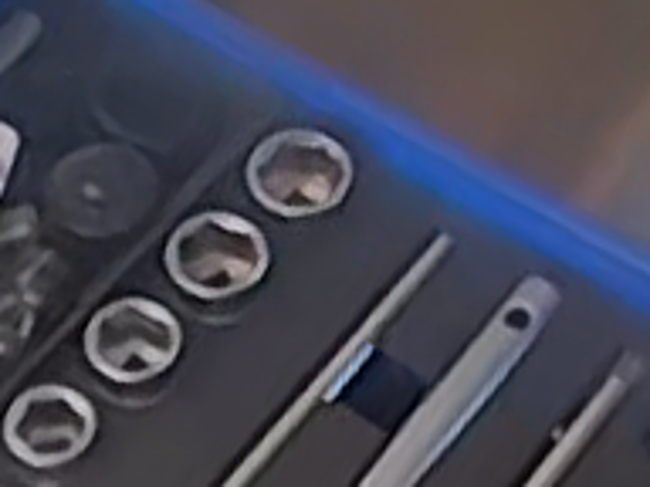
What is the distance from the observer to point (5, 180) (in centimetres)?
58.4

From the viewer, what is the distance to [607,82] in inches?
76.83

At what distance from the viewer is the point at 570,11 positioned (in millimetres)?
1906

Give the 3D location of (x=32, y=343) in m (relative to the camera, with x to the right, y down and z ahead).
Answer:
(-0.080, 0.027, 0.560)

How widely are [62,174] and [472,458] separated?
142mm

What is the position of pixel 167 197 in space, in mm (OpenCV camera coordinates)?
(-45, -13, 586)

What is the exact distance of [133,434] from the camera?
1.810 feet

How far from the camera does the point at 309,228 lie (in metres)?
0.588

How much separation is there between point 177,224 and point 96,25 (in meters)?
0.082

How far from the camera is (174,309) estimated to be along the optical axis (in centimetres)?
56.5

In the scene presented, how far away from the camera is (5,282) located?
1.878ft

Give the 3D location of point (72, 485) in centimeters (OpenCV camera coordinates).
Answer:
(-6.7, 6.4, 54.2)

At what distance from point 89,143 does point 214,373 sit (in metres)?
0.079

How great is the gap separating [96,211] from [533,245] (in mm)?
123

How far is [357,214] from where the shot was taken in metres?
0.600

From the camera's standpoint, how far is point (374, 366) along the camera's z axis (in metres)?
0.573
